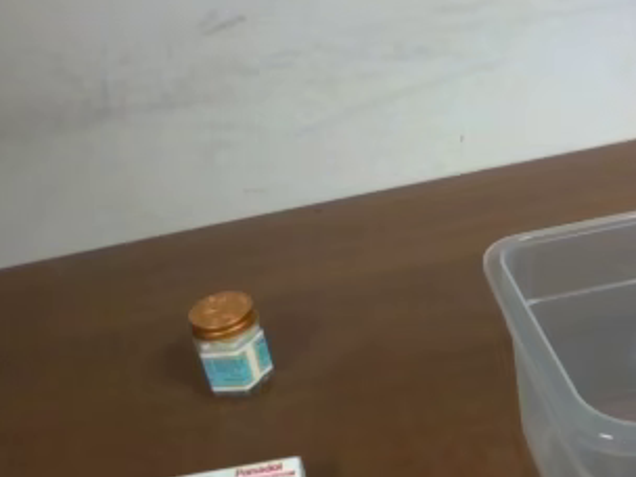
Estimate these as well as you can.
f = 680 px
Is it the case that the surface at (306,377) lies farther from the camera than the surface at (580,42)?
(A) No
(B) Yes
(A)
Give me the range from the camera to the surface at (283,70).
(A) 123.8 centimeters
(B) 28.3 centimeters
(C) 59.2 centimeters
(C)
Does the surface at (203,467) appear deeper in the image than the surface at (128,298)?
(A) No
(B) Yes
(A)
